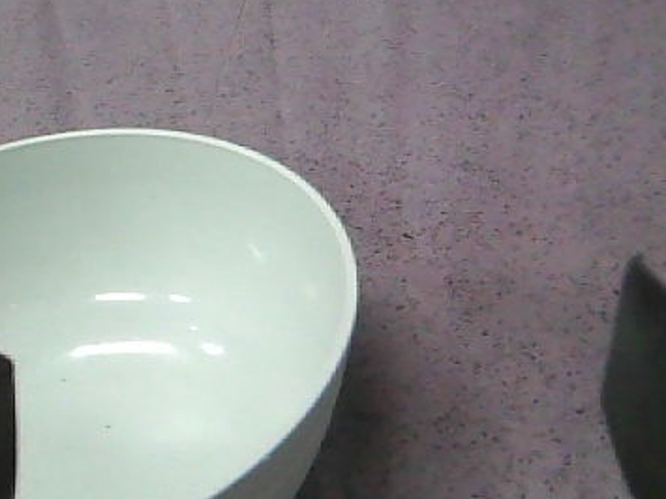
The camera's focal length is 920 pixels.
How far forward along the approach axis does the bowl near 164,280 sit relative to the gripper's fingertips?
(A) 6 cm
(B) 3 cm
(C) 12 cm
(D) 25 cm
(D)

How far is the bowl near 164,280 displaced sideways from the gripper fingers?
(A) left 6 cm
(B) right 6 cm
(A)

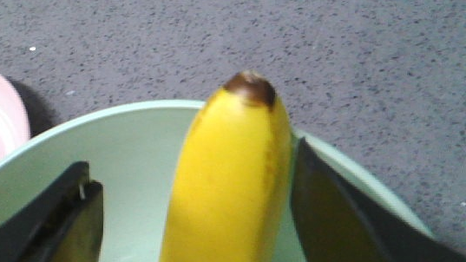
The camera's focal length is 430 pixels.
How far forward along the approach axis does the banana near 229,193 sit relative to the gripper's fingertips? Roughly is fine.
1 cm.

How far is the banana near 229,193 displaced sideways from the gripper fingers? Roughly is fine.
Right 1 cm.

